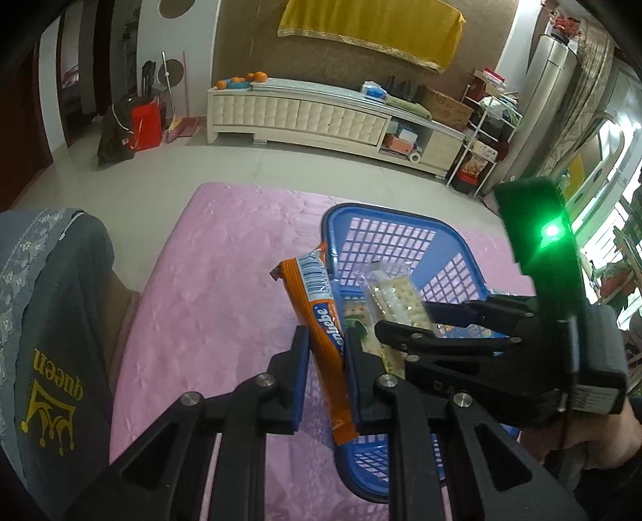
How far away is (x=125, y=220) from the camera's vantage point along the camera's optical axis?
85.8 cm

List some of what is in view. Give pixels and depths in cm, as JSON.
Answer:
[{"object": "pink counter", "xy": [225, 289], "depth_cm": 30.1}, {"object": "orange wrapper", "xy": [321, 317], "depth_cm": 11.1}]

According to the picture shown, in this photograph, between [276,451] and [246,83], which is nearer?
[276,451]

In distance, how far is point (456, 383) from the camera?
0.290 feet

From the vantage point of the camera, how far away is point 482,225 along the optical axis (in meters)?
1.437

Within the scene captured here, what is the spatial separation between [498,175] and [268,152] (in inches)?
67.58

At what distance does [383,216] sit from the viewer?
10.17 inches

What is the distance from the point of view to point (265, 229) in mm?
380

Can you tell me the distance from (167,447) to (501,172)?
2166mm

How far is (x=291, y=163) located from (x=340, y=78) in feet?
2.545

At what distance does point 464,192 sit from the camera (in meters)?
1.623

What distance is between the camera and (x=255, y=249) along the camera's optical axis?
1.151 ft

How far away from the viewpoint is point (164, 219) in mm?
912

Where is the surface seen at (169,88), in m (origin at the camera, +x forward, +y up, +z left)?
(1.140, 1.302, 1.118)

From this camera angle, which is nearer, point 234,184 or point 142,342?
point 142,342

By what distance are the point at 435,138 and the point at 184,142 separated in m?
1.710

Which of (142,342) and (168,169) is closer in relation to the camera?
(142,342)

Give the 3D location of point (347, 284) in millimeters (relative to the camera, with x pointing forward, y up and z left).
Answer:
(334, -22, -31)
